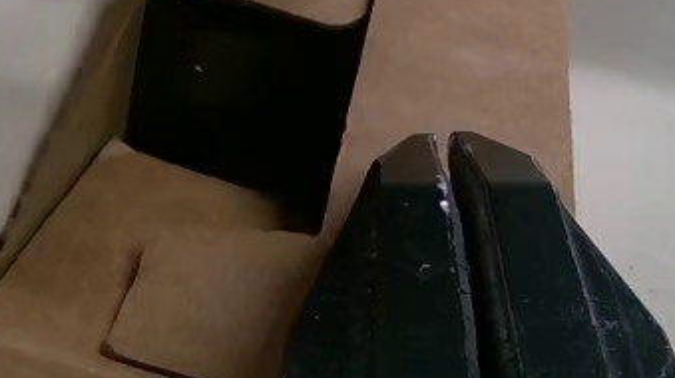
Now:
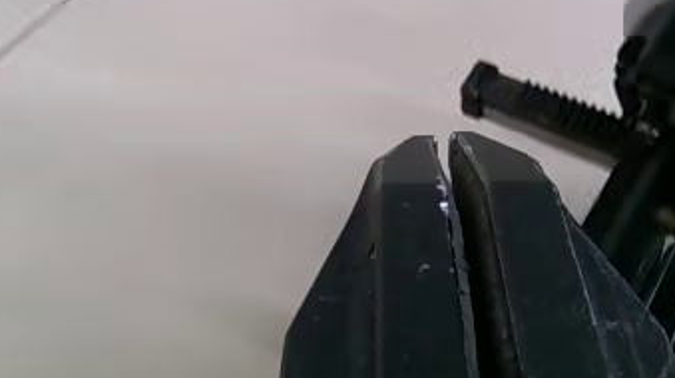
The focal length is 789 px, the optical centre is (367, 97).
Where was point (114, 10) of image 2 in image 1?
out of view
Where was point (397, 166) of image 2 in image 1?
on the gripper
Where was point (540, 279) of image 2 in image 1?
on the gripper
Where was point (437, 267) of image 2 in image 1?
on the gripper
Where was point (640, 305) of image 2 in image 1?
on the gripper
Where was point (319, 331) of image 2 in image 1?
on the gripper
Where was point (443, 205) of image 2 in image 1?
on the gripper
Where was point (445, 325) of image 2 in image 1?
on the gripper
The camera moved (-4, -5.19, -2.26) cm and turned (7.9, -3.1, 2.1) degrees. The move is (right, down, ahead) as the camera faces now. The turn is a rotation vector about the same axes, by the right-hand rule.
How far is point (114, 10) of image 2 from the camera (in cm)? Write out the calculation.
In image 1: out of view, so can't triangulate
Estimated depth ≈ 34.4 cm
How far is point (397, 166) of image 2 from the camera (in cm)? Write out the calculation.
In image 1: it moves with the camera, so can't triangulate
Estimated depth ≈ 8.1 cm
